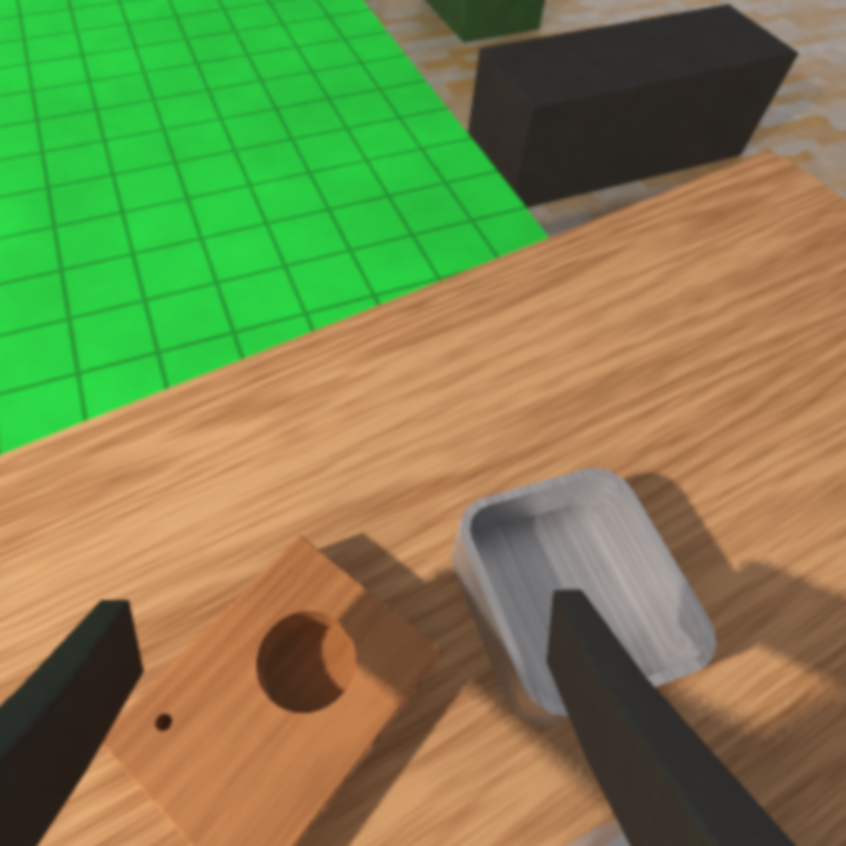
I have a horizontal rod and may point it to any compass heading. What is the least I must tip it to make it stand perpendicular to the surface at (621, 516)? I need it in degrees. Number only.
0
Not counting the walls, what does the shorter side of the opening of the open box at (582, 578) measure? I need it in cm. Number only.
5.5
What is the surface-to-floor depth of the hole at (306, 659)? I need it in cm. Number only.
1.5
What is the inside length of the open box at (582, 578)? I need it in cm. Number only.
6.3
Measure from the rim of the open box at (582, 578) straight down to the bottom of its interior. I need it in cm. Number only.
2.2
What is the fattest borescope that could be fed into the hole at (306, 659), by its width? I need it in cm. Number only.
2.9
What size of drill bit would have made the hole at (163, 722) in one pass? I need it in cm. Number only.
0.5
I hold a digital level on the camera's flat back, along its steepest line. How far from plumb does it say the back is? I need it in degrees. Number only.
55
